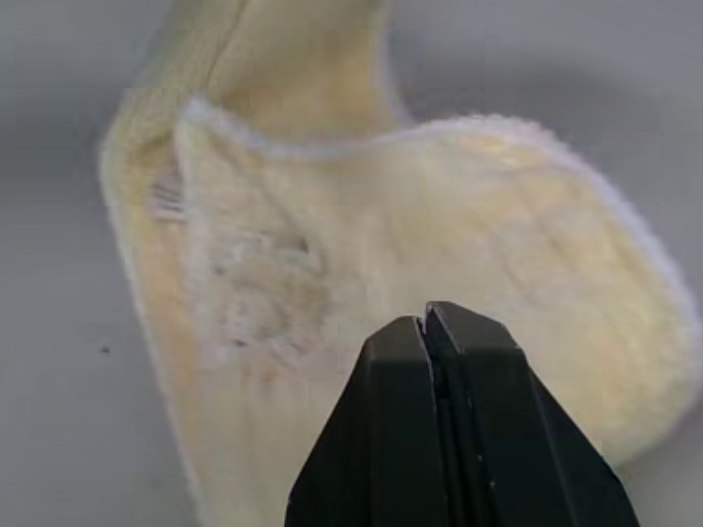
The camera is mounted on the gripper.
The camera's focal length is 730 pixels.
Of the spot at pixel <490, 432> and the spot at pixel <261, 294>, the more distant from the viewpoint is the spot at pixel <261, 294>.
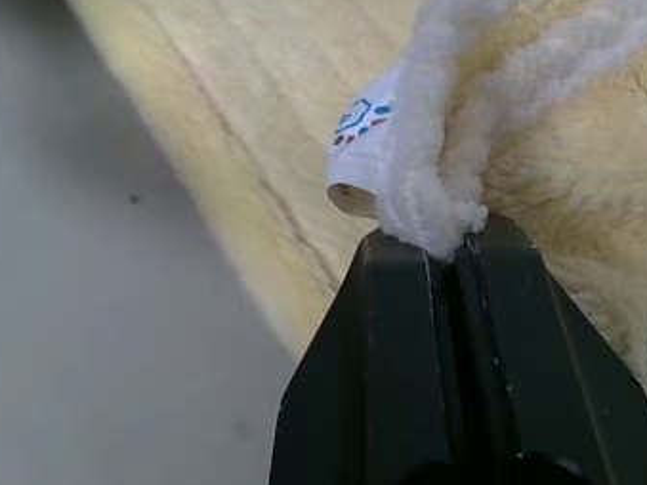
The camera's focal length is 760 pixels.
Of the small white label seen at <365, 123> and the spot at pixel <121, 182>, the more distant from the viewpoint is the spot at pixel <121, 182>.
